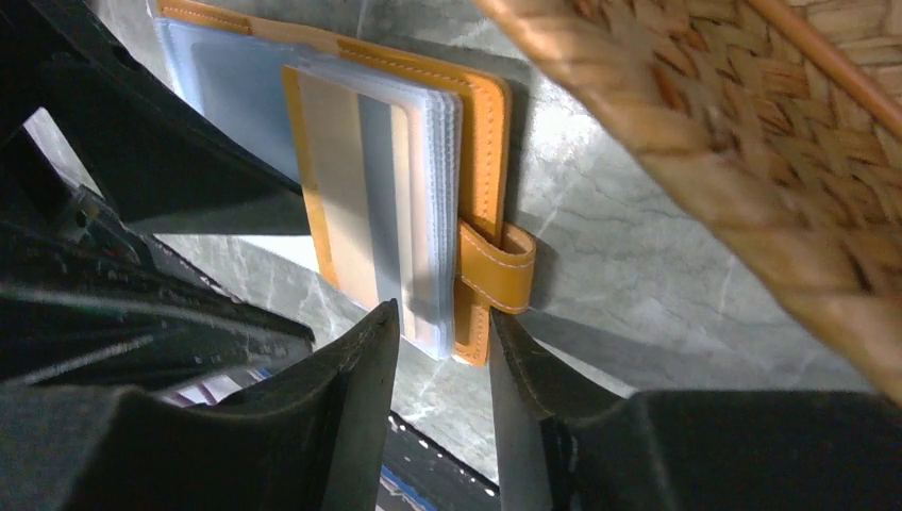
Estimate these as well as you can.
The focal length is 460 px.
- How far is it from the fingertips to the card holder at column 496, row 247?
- Roughly 32 millimetres.
